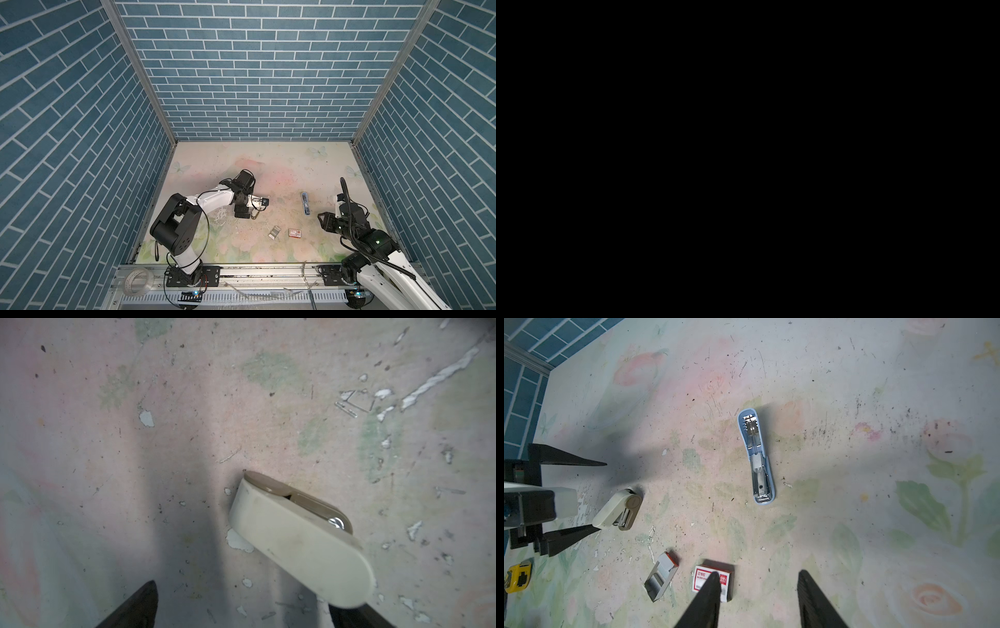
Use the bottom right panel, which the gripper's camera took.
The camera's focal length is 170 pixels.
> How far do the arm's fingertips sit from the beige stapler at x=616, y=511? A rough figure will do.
29 cm away.
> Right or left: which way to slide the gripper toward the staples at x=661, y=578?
From what I can see, left.
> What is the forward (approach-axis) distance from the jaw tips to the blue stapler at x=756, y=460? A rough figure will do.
Still 15 cm.
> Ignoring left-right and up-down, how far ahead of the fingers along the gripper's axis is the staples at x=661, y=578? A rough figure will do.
Roughly 11 cm ahead of the tips.
